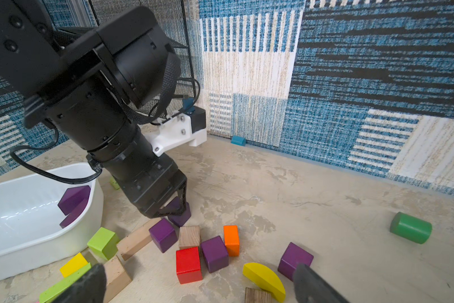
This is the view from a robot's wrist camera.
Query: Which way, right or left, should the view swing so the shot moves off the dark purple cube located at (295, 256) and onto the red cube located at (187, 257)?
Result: Left.
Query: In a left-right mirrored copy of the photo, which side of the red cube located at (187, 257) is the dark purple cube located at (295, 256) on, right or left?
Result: Left.
